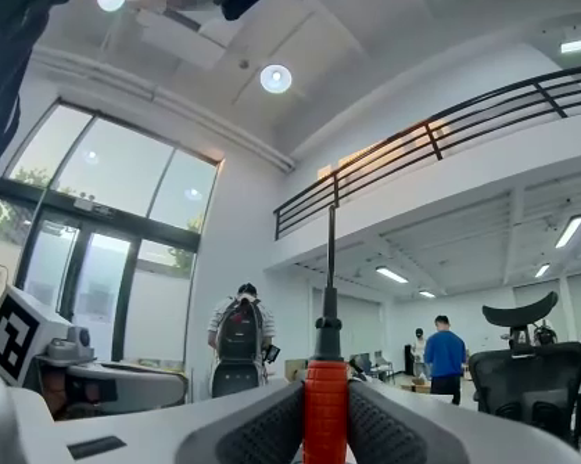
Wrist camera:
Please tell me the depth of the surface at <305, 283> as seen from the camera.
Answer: 421 cm
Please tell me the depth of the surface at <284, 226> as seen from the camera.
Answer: 405 cm
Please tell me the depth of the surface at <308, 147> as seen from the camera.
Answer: 423 cm
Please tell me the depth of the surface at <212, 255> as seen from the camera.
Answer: 329 cm
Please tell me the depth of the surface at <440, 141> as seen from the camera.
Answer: 206 cm
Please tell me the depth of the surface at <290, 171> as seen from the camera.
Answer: 463 cm
